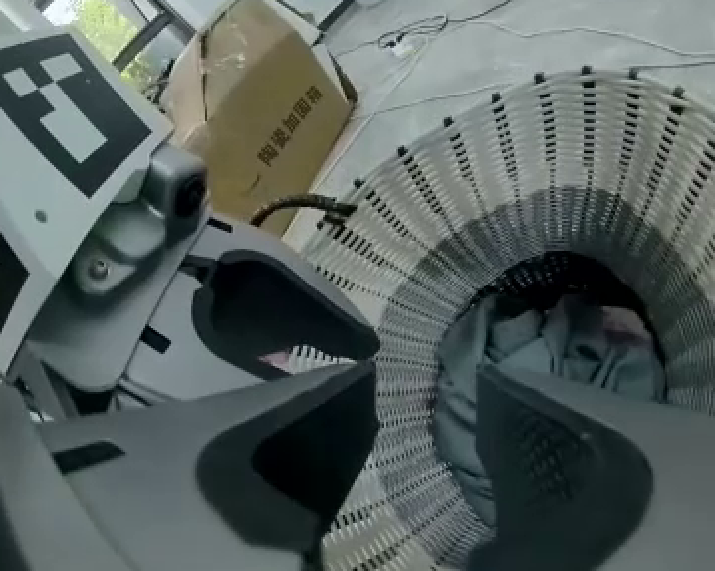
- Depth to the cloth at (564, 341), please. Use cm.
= 27.9
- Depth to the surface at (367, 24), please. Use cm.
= 161.7
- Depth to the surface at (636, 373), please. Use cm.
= 23.6
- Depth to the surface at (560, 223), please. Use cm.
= 29.8
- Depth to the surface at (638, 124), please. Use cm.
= 13.8
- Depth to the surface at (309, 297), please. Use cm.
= 15.8
